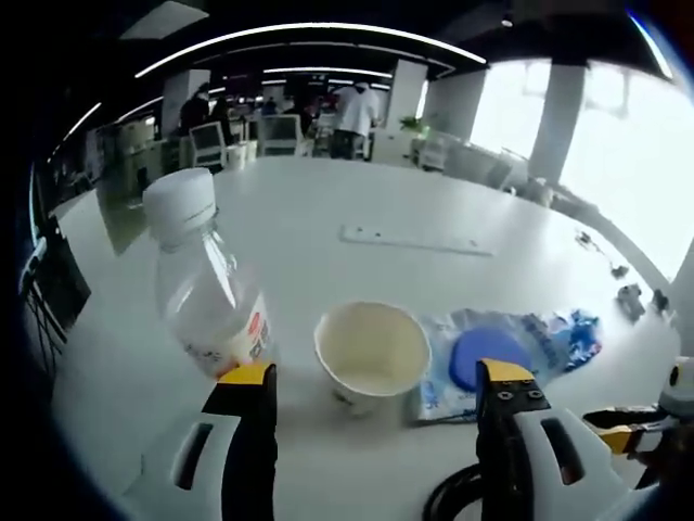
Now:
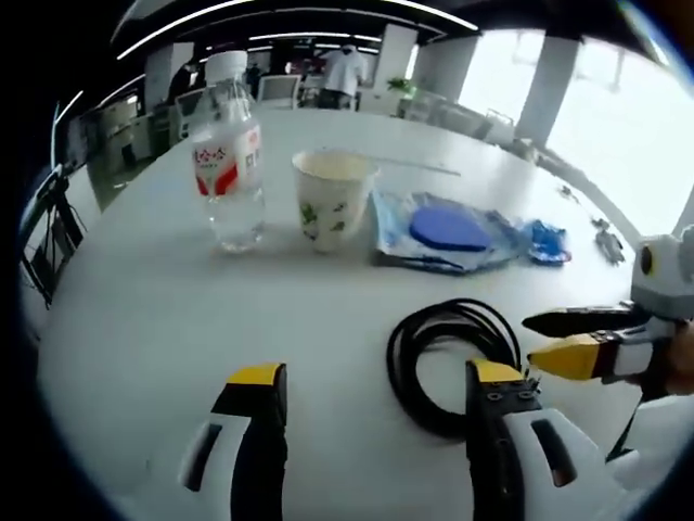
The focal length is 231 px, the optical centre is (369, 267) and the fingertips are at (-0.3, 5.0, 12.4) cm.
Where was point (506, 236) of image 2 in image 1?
[545, 351]
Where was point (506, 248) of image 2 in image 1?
[545, 368]
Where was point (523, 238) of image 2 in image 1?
[561, 350]
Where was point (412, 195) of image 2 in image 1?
[451, 317]
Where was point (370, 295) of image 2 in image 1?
[407, 462]
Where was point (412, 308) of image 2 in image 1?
[454, 467]
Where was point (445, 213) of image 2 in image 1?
[483, 330]
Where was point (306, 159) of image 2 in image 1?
[327, 333]
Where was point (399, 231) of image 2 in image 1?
[440, 380]
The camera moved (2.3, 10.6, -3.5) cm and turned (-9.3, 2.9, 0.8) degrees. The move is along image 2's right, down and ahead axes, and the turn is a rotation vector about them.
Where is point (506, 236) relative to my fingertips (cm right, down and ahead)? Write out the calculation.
In image 1: (545, 351)
Lens distortion: too large to triangulate
Estimated depth ≈ 27.2 cm
Right of the camera ≈ 18.7 cm
Down from the camera ≈ -4.3 cm
From the fingertips = (right, down, depth) - fingertips = (18.7, -4.3, 27.2) - (-0.3, 5.0, 12.4) = (19.0, -9.3, 14.8) cm
If I closed now, would that point be between the fingertips? no
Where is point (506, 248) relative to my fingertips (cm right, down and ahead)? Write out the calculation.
In image 1: (545, 368)
Lens distortion: too large to triangulate
Estimated depth ≈ 26.1 cm
Right of the camera ≈ 17.8 cm
Down from the camera ≈ -2.5 cm
From the fingertips = (right, down, depth) - fingertips = (17.8, -2.5, 26.1) - (-0.3, 5.0, 12.4) = (18.1, -7.5, 13.7) cm
If I closed now, would that point be between the fingertips? no
